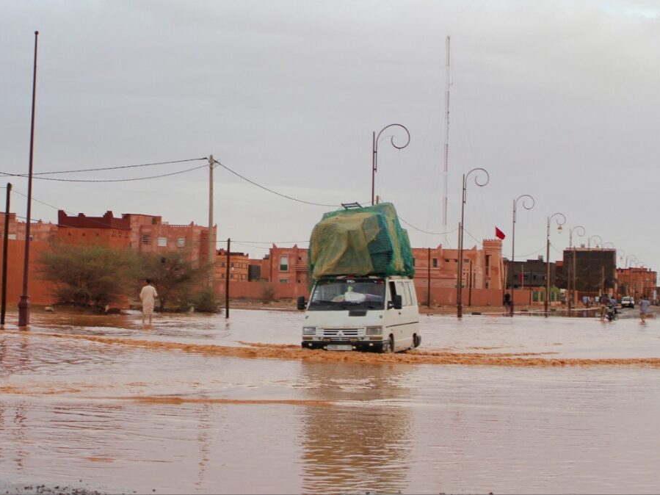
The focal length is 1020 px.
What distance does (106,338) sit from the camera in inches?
1125

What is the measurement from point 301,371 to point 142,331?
49.5 ft

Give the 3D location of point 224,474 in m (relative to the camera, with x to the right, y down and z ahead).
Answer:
(-0.90, 1.94, 8.72)

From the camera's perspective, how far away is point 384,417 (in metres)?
13.0

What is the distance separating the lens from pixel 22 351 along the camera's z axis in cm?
2283

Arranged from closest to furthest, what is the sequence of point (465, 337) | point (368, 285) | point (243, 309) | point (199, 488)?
point (199, 488)
point (368, 285)
point (465, 337)
point (243, 309)

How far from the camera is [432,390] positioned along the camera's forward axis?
1708 centimetres

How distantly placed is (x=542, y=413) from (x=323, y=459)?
5.20 metres

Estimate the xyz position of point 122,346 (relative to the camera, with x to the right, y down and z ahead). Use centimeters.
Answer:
(-530, 253, 2603)

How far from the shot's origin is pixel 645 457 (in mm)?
10188

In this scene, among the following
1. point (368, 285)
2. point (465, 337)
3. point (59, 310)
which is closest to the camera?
point (368, 285)

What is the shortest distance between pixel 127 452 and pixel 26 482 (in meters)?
1.70

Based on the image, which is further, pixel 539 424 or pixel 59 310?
pixel 59 310

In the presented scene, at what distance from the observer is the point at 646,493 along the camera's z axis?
829 centimetres

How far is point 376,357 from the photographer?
2320 centimetres

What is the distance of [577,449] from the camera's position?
10.7 metres

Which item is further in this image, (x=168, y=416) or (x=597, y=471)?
(x=168, y=416)

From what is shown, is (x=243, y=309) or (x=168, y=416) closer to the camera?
(x=168, y=416)

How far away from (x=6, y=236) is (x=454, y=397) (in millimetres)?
23012

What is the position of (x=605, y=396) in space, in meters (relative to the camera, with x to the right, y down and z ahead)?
(4.43, 2.41, 16.62)

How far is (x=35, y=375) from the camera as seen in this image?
58.6 ft

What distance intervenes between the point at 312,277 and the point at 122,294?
2623 cm

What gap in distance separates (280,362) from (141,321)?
20.6 m
